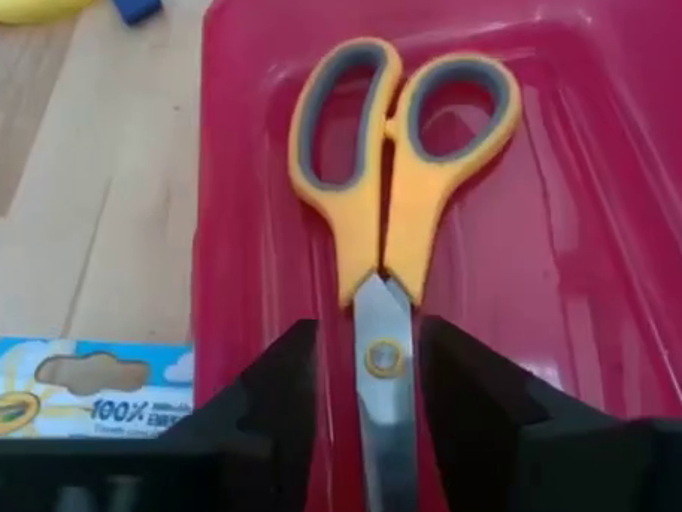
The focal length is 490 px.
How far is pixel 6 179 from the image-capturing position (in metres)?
0.194

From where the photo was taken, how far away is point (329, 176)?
165mm

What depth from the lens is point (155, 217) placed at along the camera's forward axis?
0.177m

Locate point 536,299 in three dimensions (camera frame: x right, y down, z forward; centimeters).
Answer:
(5.6, 1.2, 14.1)

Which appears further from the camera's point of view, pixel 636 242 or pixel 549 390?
pixel 636 242

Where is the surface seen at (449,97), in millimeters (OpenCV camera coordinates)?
(38, -56, 174)

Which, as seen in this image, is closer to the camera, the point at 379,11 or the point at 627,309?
the point at 627,309

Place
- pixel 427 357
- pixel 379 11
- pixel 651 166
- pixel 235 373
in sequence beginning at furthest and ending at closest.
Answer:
pixel 379 11, pixel 651 166, pixel 235 373, pixel 427 357

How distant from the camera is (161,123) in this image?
0.645ft

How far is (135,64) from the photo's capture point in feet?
0.703

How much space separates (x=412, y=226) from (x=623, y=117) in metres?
0.079

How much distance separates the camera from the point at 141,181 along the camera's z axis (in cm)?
18.5

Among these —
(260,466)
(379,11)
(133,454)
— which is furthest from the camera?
(379,11)

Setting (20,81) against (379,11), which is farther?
(20,81)

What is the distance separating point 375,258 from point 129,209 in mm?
99

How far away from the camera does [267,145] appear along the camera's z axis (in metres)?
0.174

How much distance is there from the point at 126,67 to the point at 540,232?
0.189 meters

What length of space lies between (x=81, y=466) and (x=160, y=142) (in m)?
0.178

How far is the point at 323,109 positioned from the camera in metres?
0.178

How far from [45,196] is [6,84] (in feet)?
0.258

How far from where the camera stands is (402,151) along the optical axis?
0.160 meters

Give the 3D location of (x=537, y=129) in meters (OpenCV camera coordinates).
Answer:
(0.066, -0.043, 0.166)
